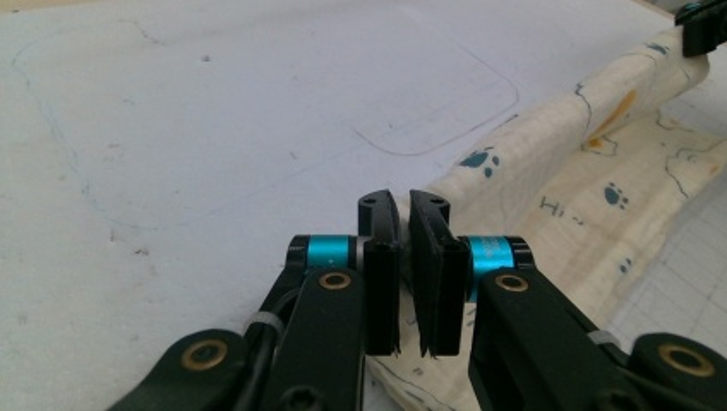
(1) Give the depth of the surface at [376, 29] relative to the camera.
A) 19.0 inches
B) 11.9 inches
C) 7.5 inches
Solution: B) 11.9 inches
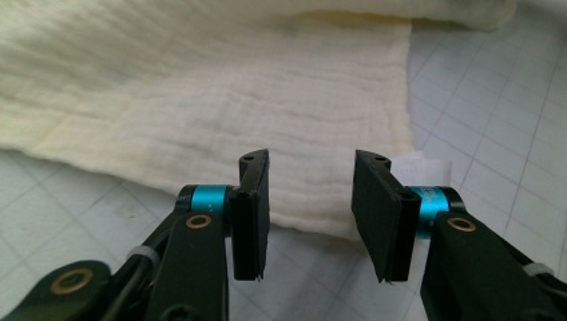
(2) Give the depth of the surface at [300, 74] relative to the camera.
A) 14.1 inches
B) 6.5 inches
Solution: B) 6.5 inches
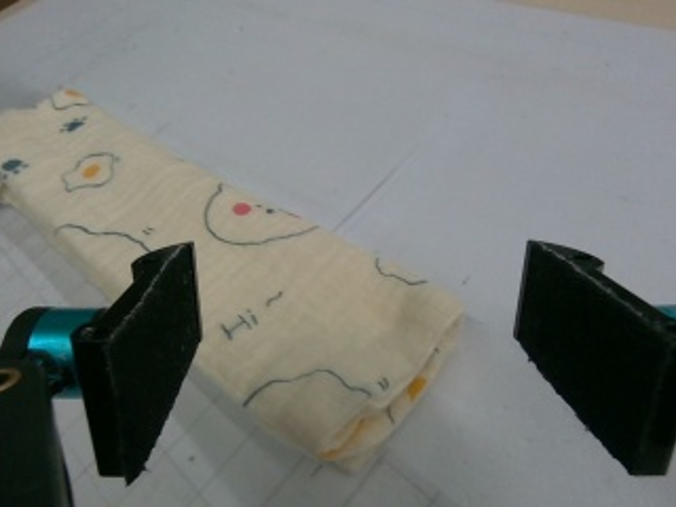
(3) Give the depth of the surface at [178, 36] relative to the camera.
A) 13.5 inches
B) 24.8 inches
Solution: A) 13.5 inches
